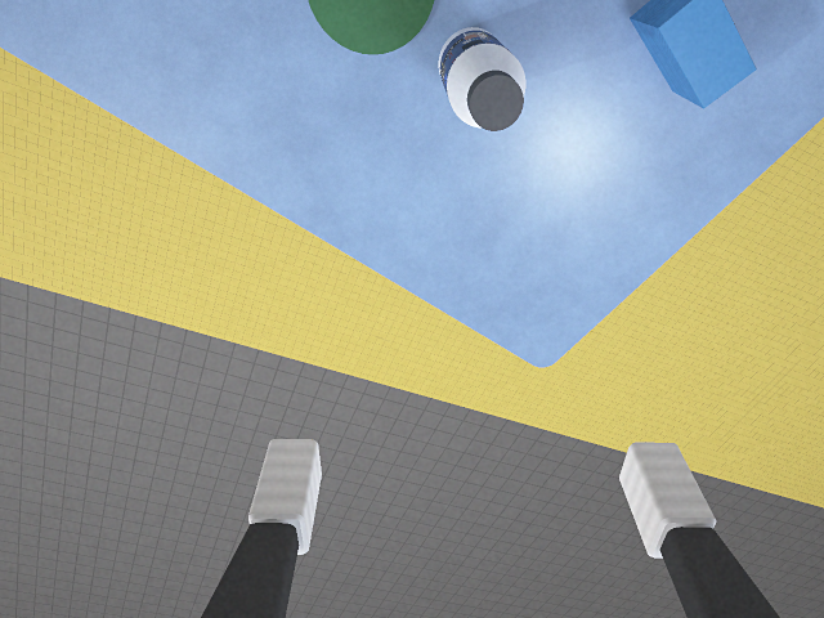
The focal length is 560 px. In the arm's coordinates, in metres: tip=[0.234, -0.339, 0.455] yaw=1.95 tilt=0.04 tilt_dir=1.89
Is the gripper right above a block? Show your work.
Block: at (694, 46)
Where the gripper would land: (406, 49)
Gap right in the picture ≈ 0.182 m
Gap up in the picture ≈ 0.011 m
Picture right, in the arm's axes = (cos(yaw), sin(yaw)) = (cos(1.95), sin(1.95)) = (-0.370, 0.929)
Picture up, in the arm's axes = (-sin(yaw), cos(yaw)) = (-0.929, -0.370)
Move = gap right × picture right + gap up × picture up = 0.182 × (-0.370, 0.929) + 0.011 × (-0.929, -0.370) = (-0.078, 0.165) m
Goal = tip + move = (0.234, -0.339) + (-0.078, 0.165) = (0.156, -0.174) m
Length of the move = √((-0.078)² + 0.165²) = 0.183 m
Lined up (within 0.02 m)? 0.183 ≥ 0.02, so no
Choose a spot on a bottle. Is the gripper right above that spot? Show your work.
Bottle: at (482, 79)
Where the gripper would land: (406, 49)
Gap right in the picture ≈ 0.038 m
Gap up in the picture ≈ 0.003 m
Picture right, in the arm's axes = (cos(yaw), sin(yaw)) = (cos(1.95), sin(1.95)) = (-0.370, 0.929)
Picture up, in the arm's axes = (-sin(yaw), cos(yaw)) = (-0.929, -0.370)
Move = gap right × picture right + gap up × picture up = 0.038 × (-0.370, 0.929) + 0.003 × (-0.929, -0.370) = (-0.017, 0.034) m
Goal = tip + move = (0.234, -0.339) + (-0.017, 0.034) = (0.217, -0.305) m
Length of the move = √((-0.017)² + 0.034²) = 0.038 m
Lined up (within 0.02 m)? 0.038 ≥ 0.02, so no
